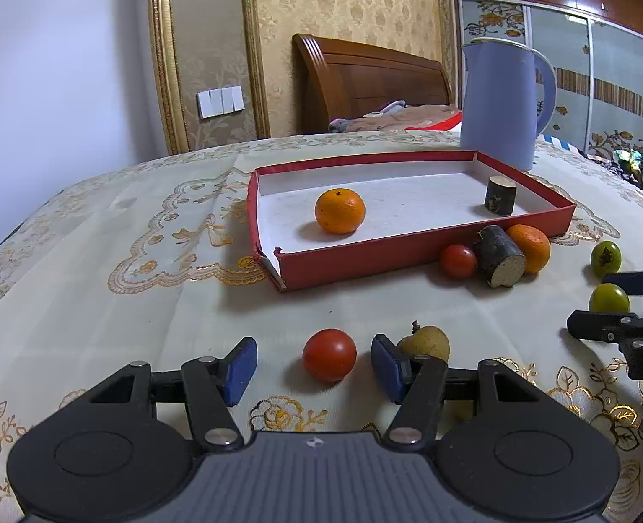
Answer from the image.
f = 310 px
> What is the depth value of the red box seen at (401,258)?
About 8.5 in.
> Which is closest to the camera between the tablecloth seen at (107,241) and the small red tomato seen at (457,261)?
The small red tomato.
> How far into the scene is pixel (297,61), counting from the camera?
About 45.1 in.
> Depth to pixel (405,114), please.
About 55.3 in.
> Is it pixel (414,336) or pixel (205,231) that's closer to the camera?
Pixel (414,336).
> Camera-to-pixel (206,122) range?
About 35.3 in.
